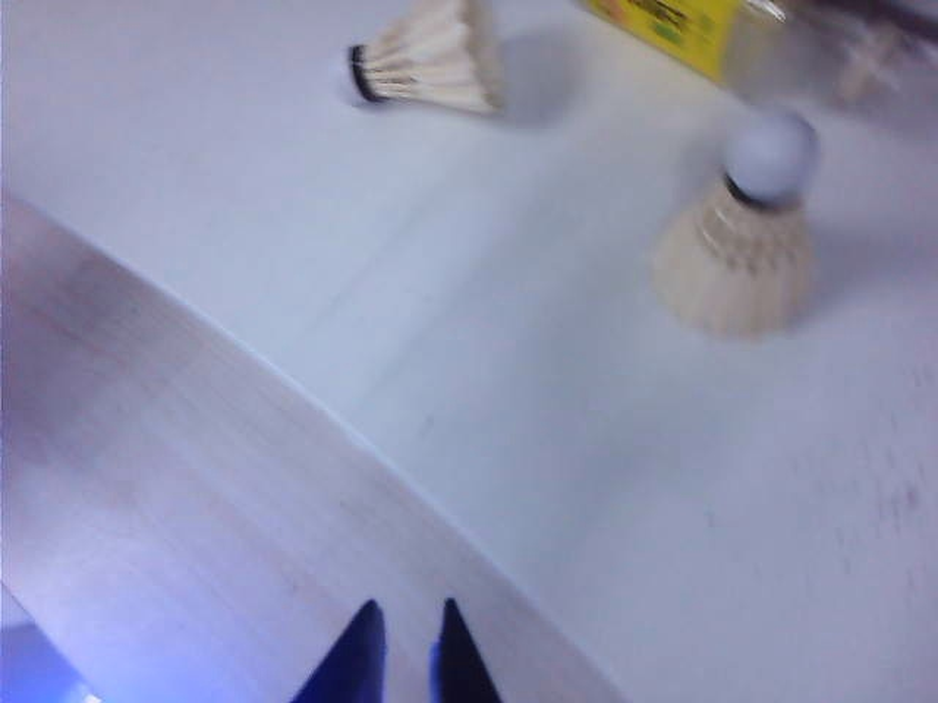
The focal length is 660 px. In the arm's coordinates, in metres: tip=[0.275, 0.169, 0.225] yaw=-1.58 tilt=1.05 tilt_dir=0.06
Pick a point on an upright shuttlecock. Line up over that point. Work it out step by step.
Upright shuttlecock: pixel (740, 236)
Where the gripper would land: (517, 677)
Error right in the image ≈ 0.086 m
Error up in the image ≈ 0.134 m
Image right, in the arm's axes = (cos(yaw), sin(yaw)) = (cos(-1.58), sin(-1.58)) = (-0.009, -1.000)
Image up, in the arm's axes = (-sin(yaw), cos(yaw)) = (1.000, -0.009)
Move = error right · image right + error up · image up = 0.086 · (-0.009, -1.000) + 0.134 · (1.000, -0.009) = (0.133, -0.087) m
Goal = tip + move = (0.275, 0.169) + (0.133, -0.087) = (0.408, 0.082) m
Distance to move = √(0.133² + (-0.087)²) = 0.159 m
Already lined up (within 0.02 m)? 0.159 ≥ 0.02, so no
